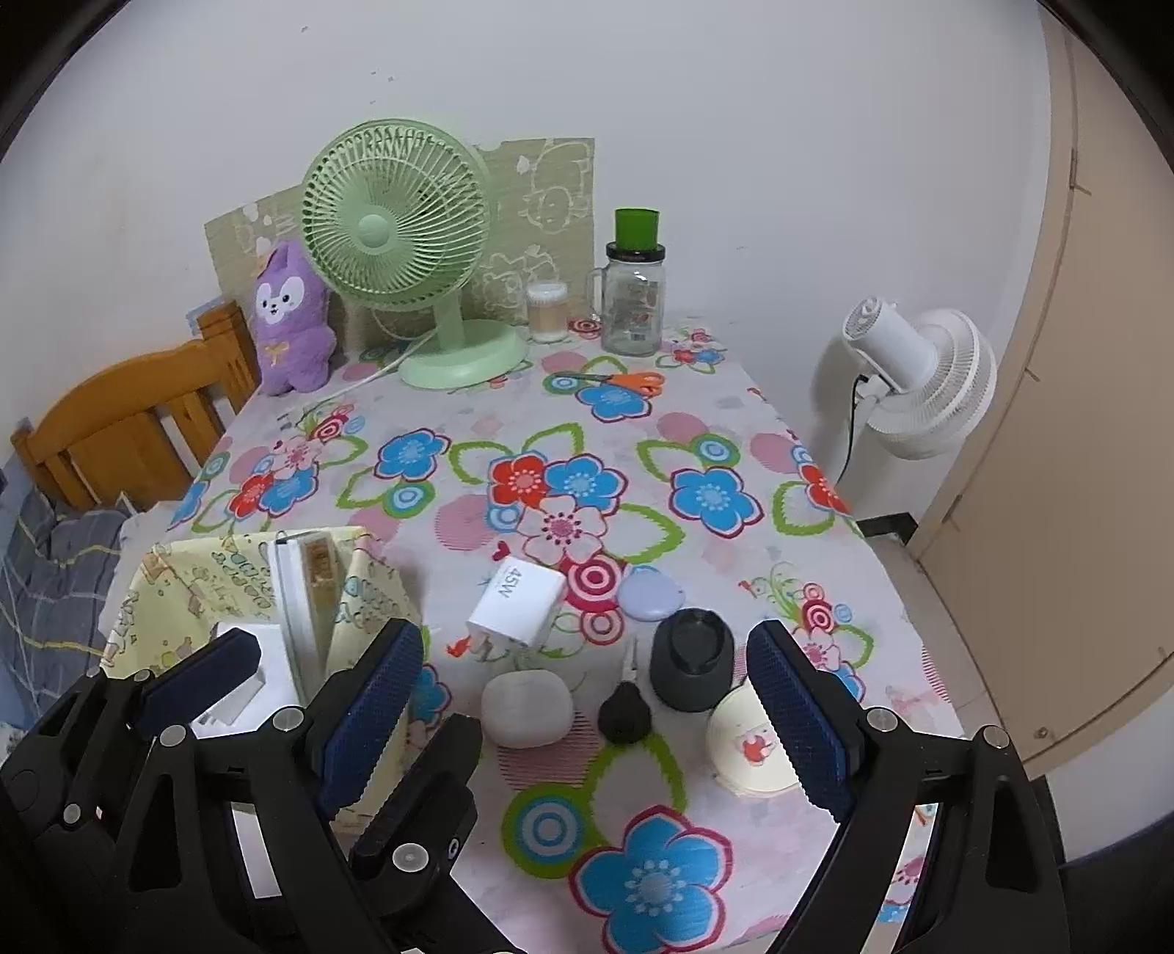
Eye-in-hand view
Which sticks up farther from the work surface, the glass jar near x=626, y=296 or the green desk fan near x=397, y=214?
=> green desk fan
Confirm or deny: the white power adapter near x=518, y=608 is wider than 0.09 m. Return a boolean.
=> false
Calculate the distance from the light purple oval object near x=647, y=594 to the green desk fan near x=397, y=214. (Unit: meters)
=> 0.387
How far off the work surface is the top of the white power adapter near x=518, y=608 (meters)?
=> 0.026
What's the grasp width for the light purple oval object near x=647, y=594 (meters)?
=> 0.039
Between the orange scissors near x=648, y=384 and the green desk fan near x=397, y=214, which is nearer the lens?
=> green desk fan
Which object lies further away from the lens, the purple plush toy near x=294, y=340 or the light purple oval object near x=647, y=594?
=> purple plush toy
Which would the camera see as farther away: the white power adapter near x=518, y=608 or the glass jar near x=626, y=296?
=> glass jar
